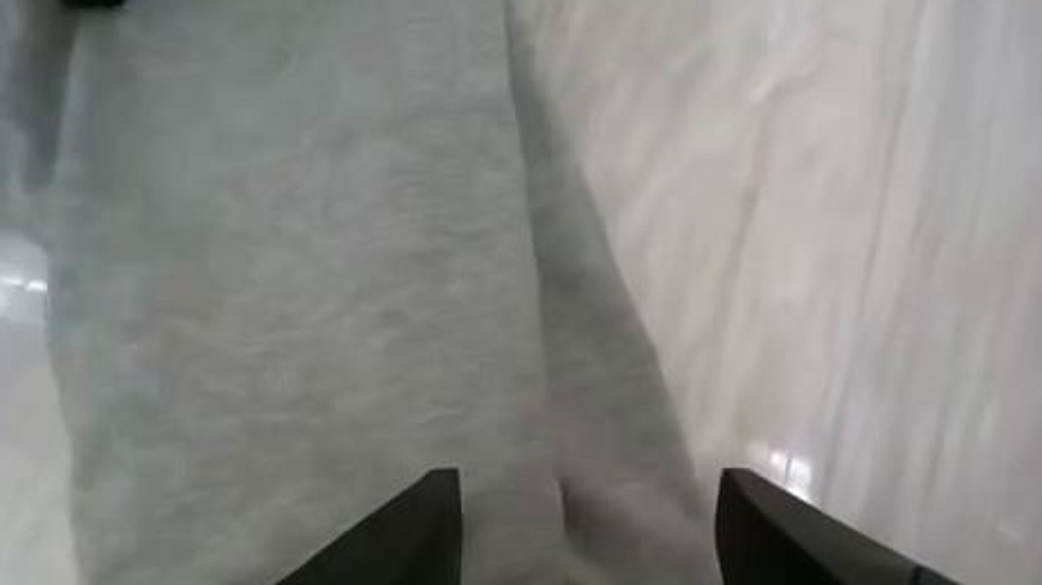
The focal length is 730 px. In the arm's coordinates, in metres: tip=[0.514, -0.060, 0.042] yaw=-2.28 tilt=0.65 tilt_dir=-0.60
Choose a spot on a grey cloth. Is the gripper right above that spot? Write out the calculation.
Grey cloth: pixel (343, 318)
Spot straight below the gripper: (587, 520)
Offset right in the picture ~ -0.047 m
Offset up in the picture ~ 0.039 m
Picture right, in the arm's axes = (cos(yaw), sin(yaw)) = (cos(-2.28), sin(-2.28)) = (-0.651, -0.759)
Picture up, in the arm's axes = (-sin(yaw), cos(yaw)) = (0.759, -0.651)
Move = offset right * picture right + offset up * picture up = -0.047 * (-0.651, -0.759) + 0.039 * (0.759, -0.651) = (0.060, 0.010) m
Target = tip + move = (0.514, -0.060) + (0.060, 0.010) = (0.574, -0.050) m
Distance to move = sqrt(0.060**2 + 0.010**2) = 0.061 m
Lined up (within 0.02 m)? 0.061 >= 0.02, so no
